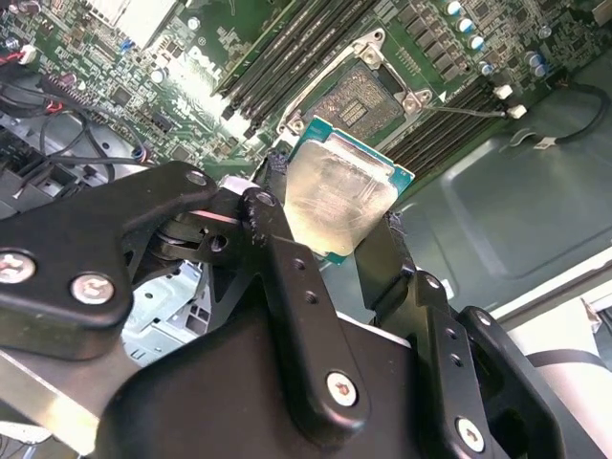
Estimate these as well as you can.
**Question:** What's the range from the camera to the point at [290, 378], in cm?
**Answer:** about 6.5 cm

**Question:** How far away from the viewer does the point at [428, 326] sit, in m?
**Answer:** about 0.095 m

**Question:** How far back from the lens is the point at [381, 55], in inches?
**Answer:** about 10.2 in

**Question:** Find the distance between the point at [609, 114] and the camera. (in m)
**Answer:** about 0.227 m

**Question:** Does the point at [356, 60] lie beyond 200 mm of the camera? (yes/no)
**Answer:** yes

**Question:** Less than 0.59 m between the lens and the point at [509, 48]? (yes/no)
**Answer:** yes

